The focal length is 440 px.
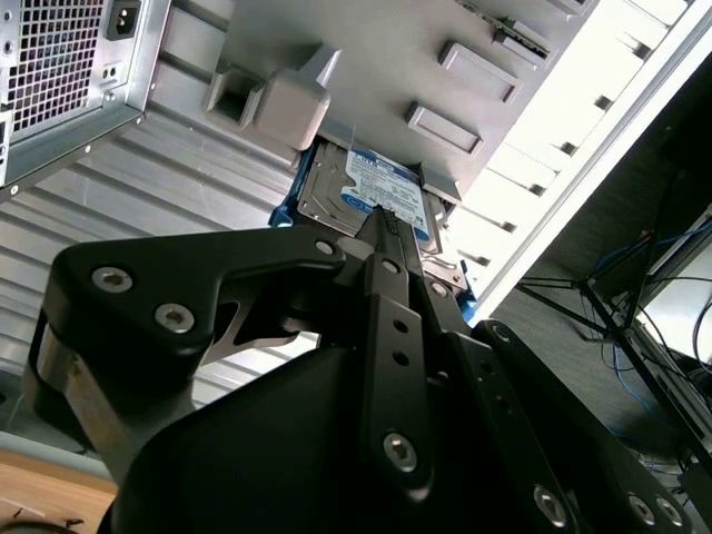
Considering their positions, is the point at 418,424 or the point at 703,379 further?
the point at 703,379

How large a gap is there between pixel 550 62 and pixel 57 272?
312 millimetres

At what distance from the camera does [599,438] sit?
3.46 inches

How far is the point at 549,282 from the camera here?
1360mm

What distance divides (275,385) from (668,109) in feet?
4.500

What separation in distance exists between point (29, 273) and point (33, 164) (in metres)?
0.260

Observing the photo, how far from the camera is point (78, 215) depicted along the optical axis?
39.3 cm

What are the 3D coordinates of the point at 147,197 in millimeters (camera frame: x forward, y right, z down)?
(383, -181, -58)

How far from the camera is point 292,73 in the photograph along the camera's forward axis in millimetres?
198

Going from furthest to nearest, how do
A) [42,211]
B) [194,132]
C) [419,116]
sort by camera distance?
1. [42,211]
2. [194,132]
3. [419,116]

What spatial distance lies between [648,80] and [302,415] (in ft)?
1.219

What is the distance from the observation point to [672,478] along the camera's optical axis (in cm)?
197.4

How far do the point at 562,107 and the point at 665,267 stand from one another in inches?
40.70

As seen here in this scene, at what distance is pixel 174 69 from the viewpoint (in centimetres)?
32.7

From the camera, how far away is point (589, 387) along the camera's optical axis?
1.663 metres

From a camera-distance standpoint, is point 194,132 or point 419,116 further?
point 194,132

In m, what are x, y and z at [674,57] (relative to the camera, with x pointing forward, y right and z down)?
(0.312, 0.229, -0.148)

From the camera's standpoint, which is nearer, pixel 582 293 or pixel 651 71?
pixel 651 71

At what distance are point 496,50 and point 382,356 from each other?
29.6cm

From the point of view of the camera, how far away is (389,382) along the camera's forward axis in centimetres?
7.5

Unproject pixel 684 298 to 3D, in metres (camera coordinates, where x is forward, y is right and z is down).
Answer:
(1.247, 0.945, 0.099)

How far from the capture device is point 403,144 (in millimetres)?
344

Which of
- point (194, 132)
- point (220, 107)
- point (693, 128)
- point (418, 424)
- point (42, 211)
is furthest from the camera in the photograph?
point (693, 128)
